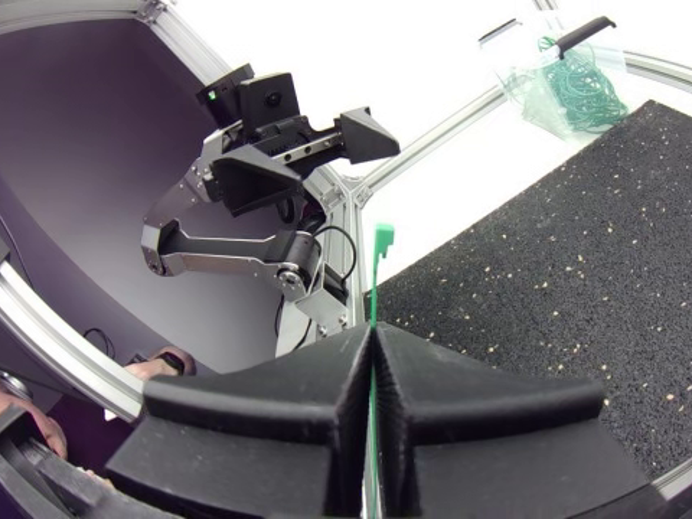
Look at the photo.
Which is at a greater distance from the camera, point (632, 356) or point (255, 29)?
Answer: Looks like point (255, 29).
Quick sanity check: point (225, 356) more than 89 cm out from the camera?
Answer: Yes
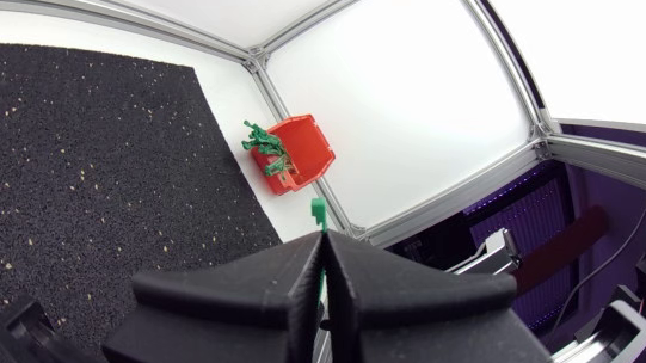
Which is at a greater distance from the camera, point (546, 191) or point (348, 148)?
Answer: Looks like point (546, 191).
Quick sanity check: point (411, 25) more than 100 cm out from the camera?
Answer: No
